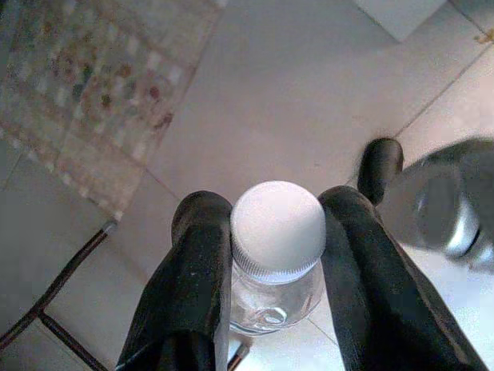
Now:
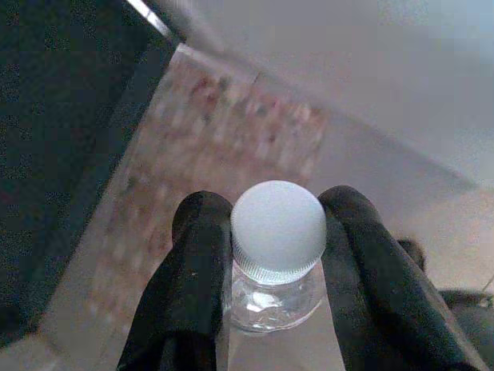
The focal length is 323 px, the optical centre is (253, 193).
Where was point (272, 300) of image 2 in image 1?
moved
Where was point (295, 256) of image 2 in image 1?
moved
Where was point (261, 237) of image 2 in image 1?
moved
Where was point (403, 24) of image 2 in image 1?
out of view
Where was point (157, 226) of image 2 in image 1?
[63, 47]
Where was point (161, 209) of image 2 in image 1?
[68, 28]
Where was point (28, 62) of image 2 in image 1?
out of view
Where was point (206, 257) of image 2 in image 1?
on the gripper
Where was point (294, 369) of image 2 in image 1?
hidden
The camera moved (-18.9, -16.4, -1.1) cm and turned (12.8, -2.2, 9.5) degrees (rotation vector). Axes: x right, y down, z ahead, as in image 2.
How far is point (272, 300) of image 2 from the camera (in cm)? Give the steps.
Match in image 1: it moved, so can't triangulate
Estimated depth ≈ 10.9 cm
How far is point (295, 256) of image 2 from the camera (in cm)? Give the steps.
Match in image 1: it moved, so can't triangulate
Estimated depth ≈ 8.7 cm
